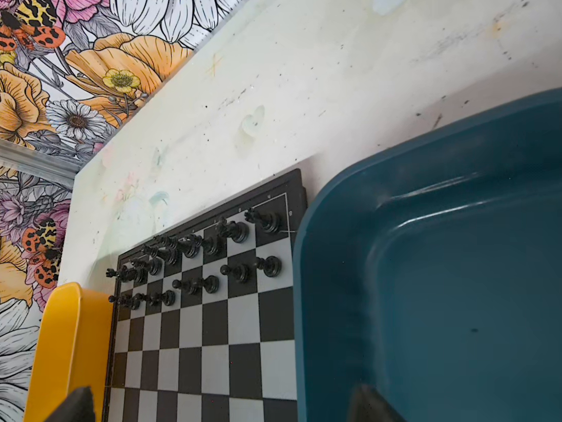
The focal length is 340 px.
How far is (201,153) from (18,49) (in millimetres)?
373

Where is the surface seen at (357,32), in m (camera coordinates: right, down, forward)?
(0.062, -0.143, 0.310)

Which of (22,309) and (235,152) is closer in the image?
(235,152)

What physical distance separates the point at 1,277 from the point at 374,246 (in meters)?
0.781

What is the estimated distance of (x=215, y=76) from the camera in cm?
44.4

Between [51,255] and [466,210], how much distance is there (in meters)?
0.834

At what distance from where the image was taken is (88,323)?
0.405m

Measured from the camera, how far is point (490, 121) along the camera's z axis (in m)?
0.163

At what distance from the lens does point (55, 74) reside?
54.5 cm

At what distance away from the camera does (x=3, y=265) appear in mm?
652

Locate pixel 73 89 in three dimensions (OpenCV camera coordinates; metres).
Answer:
(-0.389, -0.212, 0.583)

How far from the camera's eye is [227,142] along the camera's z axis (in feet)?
1.290

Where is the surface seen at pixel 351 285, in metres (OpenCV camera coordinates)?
(0.041, 0.043, 0.223)

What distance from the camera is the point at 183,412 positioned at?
30.3cm

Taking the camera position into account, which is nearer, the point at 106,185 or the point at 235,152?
the point at 235,152

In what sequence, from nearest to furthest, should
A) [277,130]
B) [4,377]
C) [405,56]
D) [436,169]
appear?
1. [436,169]
2. [405,56]
3. [277,130]
4. [4,377]

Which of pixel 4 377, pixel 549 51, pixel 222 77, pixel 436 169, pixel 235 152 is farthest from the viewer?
pixel 4 377

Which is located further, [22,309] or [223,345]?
[22,309]

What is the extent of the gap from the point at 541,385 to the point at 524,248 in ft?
0.196

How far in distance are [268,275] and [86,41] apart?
475mm

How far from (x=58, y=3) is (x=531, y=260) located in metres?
0.578

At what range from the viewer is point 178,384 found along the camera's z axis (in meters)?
0.318

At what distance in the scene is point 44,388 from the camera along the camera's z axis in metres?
0.464
